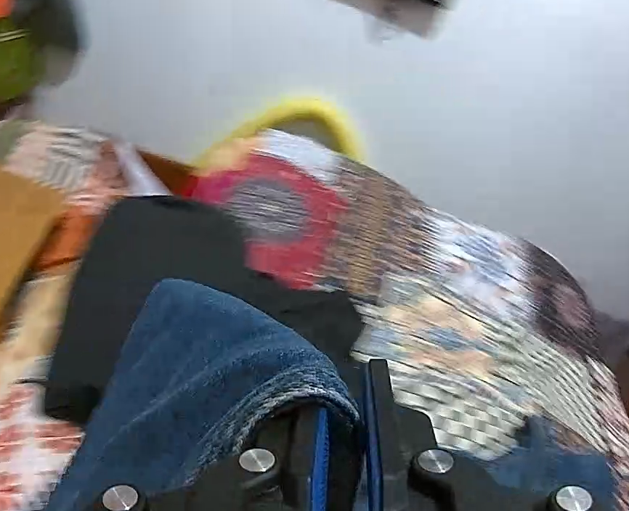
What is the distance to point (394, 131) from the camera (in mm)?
1367

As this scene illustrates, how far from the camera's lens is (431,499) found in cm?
6.7

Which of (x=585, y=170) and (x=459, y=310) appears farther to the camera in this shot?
(x=585, y=170)

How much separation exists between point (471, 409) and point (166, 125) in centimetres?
132.0

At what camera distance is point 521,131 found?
4.335 ft

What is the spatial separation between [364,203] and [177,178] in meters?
0.390

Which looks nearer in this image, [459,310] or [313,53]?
[459,310]

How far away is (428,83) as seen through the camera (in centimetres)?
127.2

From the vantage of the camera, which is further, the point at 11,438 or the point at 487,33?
the point at 487,33

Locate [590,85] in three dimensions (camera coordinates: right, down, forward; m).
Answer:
(0.908, -0.577, 1.201)

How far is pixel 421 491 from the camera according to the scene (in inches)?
2.70

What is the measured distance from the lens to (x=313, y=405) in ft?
0.306

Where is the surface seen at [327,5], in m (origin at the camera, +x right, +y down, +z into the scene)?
(0.028, -0.736, 1.168)

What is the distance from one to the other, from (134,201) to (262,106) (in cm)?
103.1

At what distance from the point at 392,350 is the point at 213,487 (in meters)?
0.404

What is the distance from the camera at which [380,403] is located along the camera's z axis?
93 mm

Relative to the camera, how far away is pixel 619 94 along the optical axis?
1.199 meters

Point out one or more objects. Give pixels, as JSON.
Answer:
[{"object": "denim sleeve", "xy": [218, 368]}]
